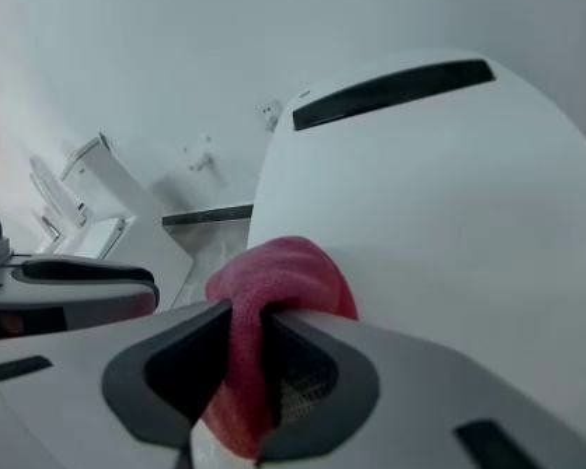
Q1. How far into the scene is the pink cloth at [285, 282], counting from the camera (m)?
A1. About 0.104 meters from the camera.

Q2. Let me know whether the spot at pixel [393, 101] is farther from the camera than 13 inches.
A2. nope

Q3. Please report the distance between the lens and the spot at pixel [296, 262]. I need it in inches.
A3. Roughly 4.7 inches.

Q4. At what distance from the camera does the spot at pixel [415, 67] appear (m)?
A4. About 0.223 meters.

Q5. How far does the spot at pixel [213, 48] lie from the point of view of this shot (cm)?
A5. 43.0 centimeters.

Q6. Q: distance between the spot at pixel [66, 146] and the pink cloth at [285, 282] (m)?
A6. Close to 1.813 meters.

